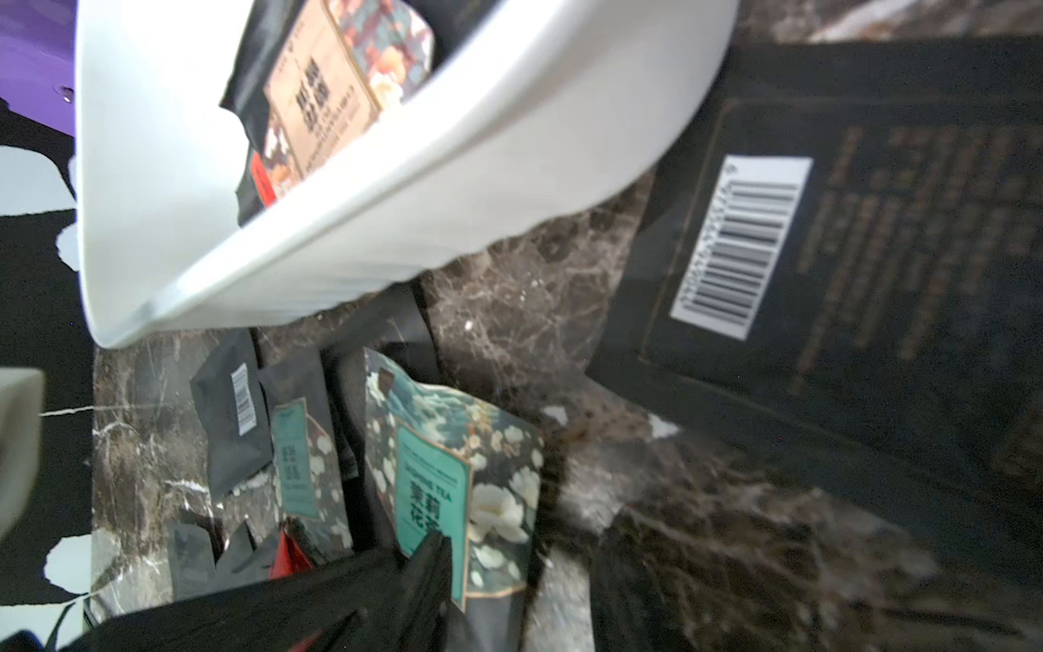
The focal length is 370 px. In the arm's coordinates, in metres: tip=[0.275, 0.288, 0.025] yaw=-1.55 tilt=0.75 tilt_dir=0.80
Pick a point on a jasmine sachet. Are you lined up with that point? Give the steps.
Jasmine sachet: at (441, 486)
Where the gripper would land, going straight down: (525, 536)
Error right in the picture ≈ -0.029 m
Error up in the picture ≈ 0.008 m
Picture right, in the arm's axes = (cos(yaw), sin(yaw)) = (cos(-1.55), sin(-1.55)) = (0.021, -1.000)
Picture up, in the arm's axes = (-sin(yaw), cos(yaw)) = (1.000, 0.021)
Move = error right × picture right + error up × picture up = -0.029 × (0.021, -1.000) + 0.008 × (1.000, 0.021) = (0.007, 0.029) m
Target = tip + move = (0.275, 0.288) + (0.007, 0.029) = (0.282, 0.317) m
Length of the move = √(0.007² + 0.029²) = 0.030 m
Lined up (within 0.02 m)? 0.030 ≥ 0.02, so no
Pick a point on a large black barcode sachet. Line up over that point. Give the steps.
Large black barcode sachet: at (846, 254)
Where the gripper would land, going straight down: (525, 536)
Error right in the picture ≈ 0.066 m
Error up in the picture ≈ 0.065 m
Picture right, in the arm's axes = (cos(yaw), sin(yaw)) = (cos(-1.55), sin(-1.55)) = (0.021, -1.000)
Picture up, in the arm's axes = (-sin(yaw), cos(yaw)) = (1.000, 0.021)
Move = error right × picture right + error up × picture up = 0.066 × (0.021, -1.000) + 0.065 × (1.000, 0.021) = (0.066, -0.065) m
Target = tip + move = (0.275, 0.288) + (0.066, -0.065) = (0.341, 0.223) m
Length of the move = √(0.066² + (-0.065)²) = 0.093 m
Lined up before the move (within 0.02 m)? 0.093 ≥ 0.02, so no
